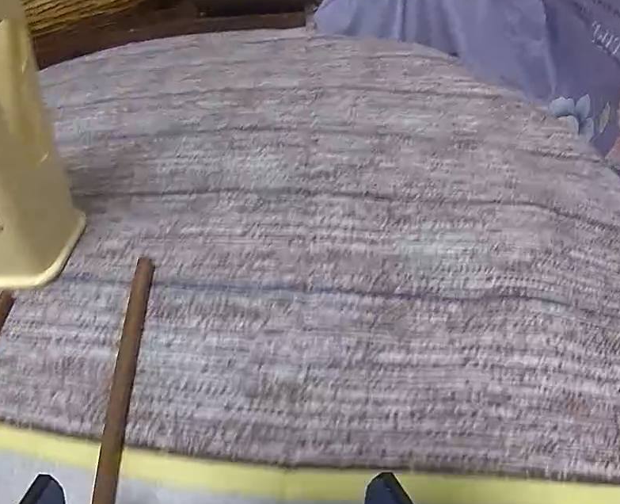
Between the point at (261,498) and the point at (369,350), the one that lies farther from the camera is the point at (369,350).
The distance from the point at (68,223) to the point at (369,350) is 16.9 cm.
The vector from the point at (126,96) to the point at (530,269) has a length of 36.8 cm.
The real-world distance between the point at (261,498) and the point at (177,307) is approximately 9.6 cm.
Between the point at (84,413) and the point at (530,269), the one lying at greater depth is the point at (530,269).
